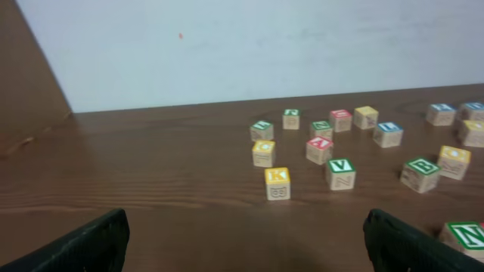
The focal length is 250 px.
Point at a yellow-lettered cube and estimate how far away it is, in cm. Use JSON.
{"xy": [265, 146], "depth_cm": 38.0}
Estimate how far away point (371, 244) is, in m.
0.090
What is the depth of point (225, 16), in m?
0.530
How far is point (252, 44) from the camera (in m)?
0.556
